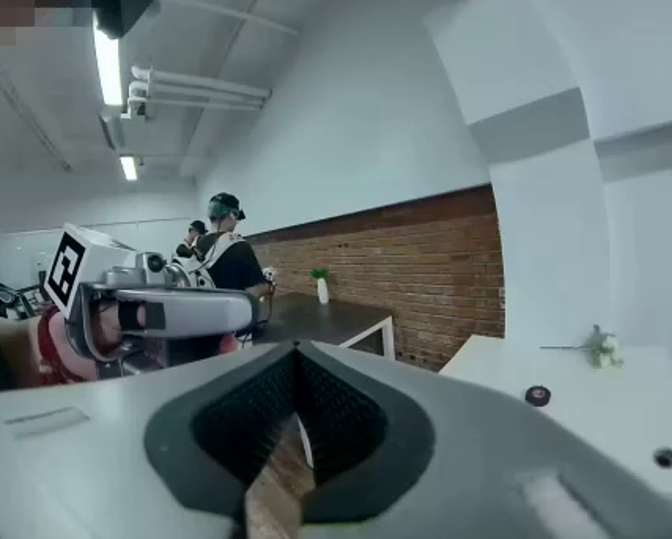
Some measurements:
(1) Of the two, the brick wall at (430, 270) and the spot at pixel (151, 188), which one is farther back? Answer in a sentence.
Solution: It would be the spot at pixel (151, 188).
(2) which one closer to camera, the spot at pixel (398, 148) or the small plant at (320, 289)? Answer in a sentence.
Solution: Pretty sure it's the spot at pixel (398, 148).
(3) Measure the straight-line distance from the spot at pixel (175, 229) to the brick wall at (430, 270). (in m) Tell me briefly.
Solution: Approximately 4.63 m.
(4) Can you tell how far the spot at pixel (509, 360) is from the camera? (in m) Tell me briefly.
Solution: Roughly 0.81 m from the viewpoint.
(5) what depth is the spot at pixel (247, 10) at
(in m) Answer in a sentence.
Solution: It's 1.01 m away.
(6) How far does the spot at pixel (444, 300) lie from the point of view of this shot? (in m) Tell me briefly.
Solution: Roughly 1.29 m from the viewpoint.
(7) Please tell me the depth of the spot at pixel (175, 229) as seen from the camera. (in m) Tell me briefly.
Solution: Roughly 4.00 m from the viewpoint.
(8) The spot at pixel (367, 268): less than 1 m from camera? Return a boolean.
Solution: False
